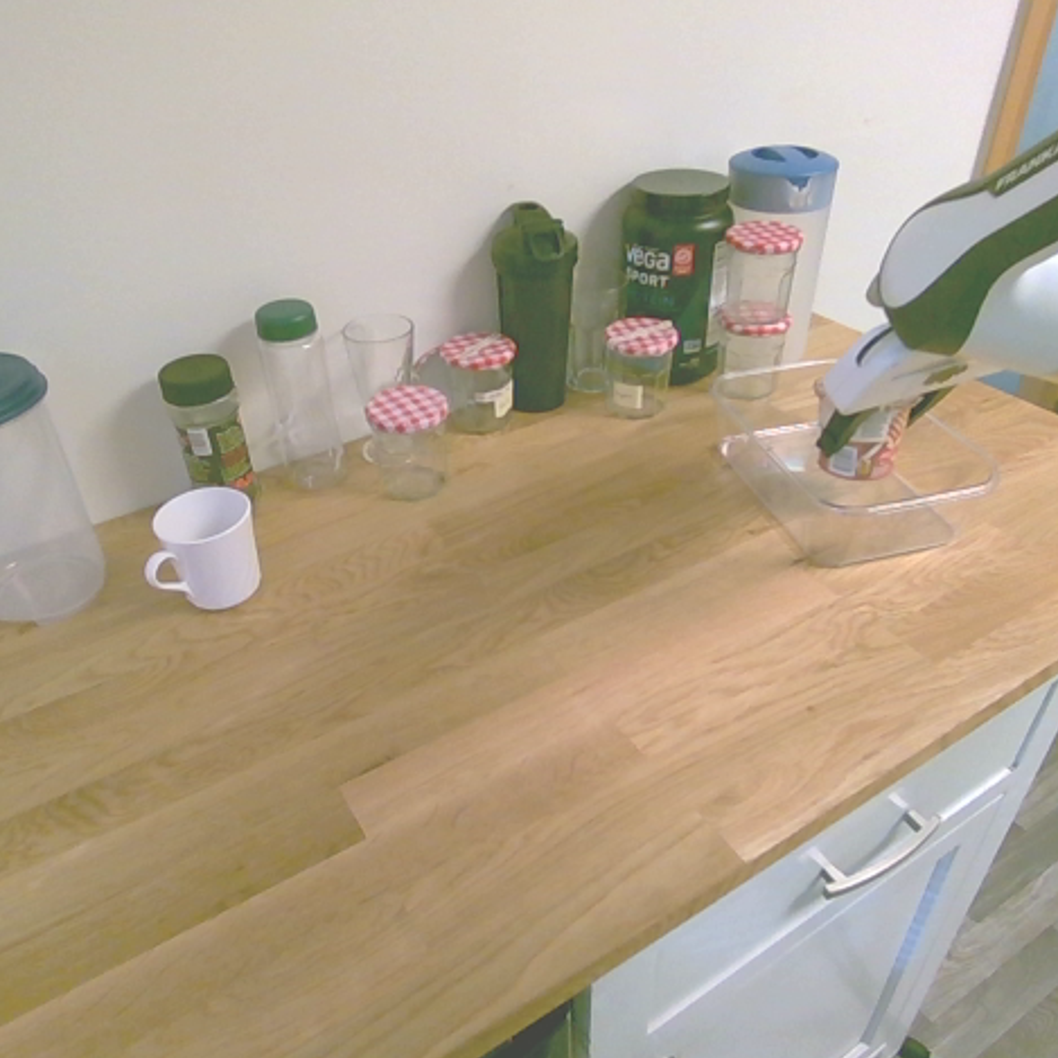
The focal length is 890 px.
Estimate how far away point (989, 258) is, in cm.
49.3
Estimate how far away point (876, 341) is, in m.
0.66
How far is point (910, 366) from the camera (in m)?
0.69
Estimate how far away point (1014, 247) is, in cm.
47.8
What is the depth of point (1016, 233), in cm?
47.5
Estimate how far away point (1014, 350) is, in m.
0.54
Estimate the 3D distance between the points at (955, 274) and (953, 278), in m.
0.003
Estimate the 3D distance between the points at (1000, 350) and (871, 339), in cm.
12.3
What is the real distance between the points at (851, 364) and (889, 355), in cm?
3.1
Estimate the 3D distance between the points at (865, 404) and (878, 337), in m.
0.08
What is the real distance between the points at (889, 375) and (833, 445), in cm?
13.2
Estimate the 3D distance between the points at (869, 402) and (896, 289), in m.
0.18
